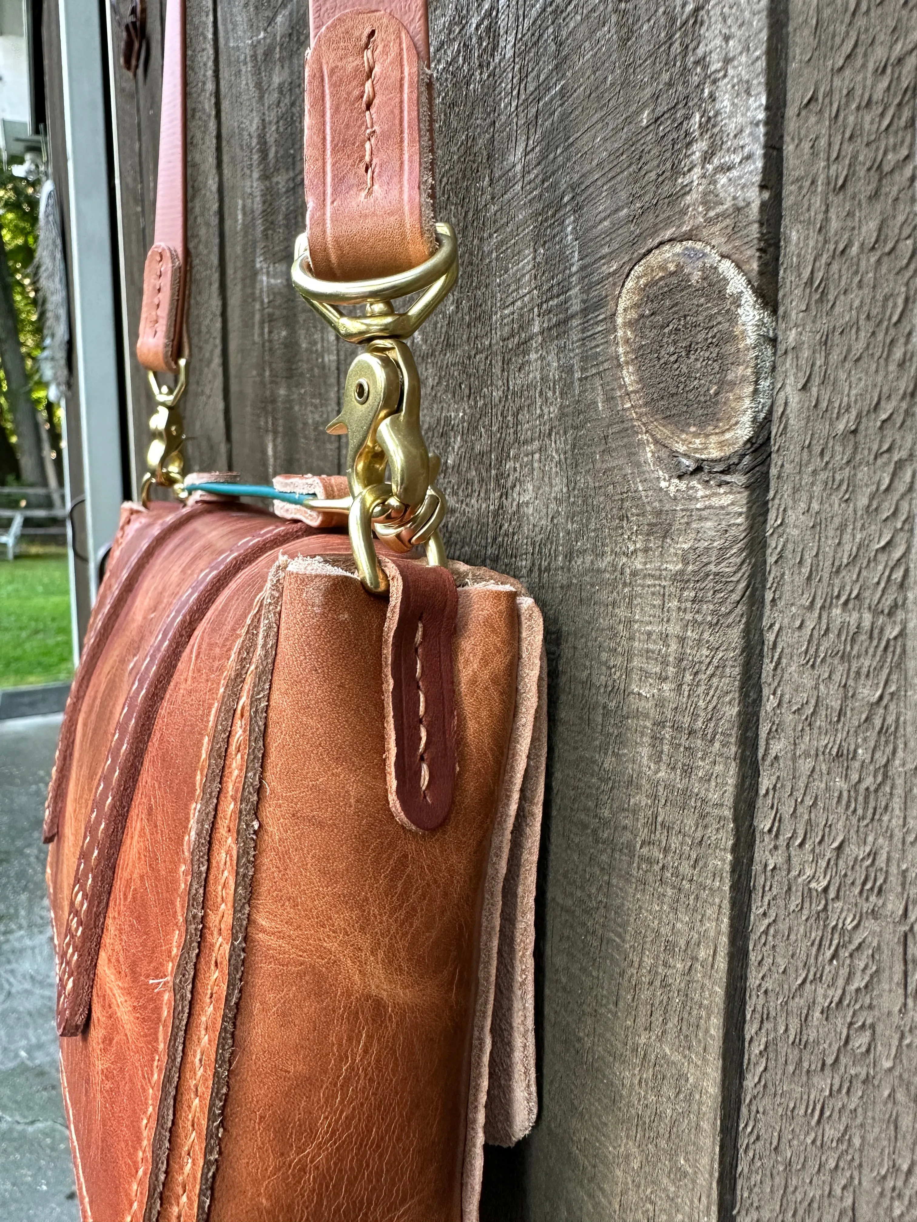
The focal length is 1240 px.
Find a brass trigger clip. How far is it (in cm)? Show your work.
Position in the image: (384, 411)
Edges: (380, 279), (388, 587)
Span in the image = √((388 - 380)² + (587 - 279)²) = 308 px
Actual span ≈ 6.0 cm
Distance from the camera = focal length · actual span / span in the image = 1240 · 6.0 / 308 = 24.2 cm
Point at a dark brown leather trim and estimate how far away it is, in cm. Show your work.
Position in the image: (127, 776)
Edges: (58, 1029), (259, 530)
Span in the image = √((259 - 58)² + (1029 - 530)²) = 538 px
Actual span ≈ 12.4 cm
Distance from the camera = focal length · actual span / span in the image = 1240 · 12.4 / 538 = 28.6 cm
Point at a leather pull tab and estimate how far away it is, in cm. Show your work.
Position in the image: (419, 693)
Edges: (417, 561), (422, 830)
Span in the image = √((422 - 417)² + (830 - 561)²) = 269 px
Actual span ≈ 5.1 cm
Distance from the camera = focal length · actual span / span in the image = 1240 · 5.1 / 269 = 23.5 cm
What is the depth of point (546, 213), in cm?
26.6
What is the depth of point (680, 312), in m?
0.227
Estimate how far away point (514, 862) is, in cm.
26.3
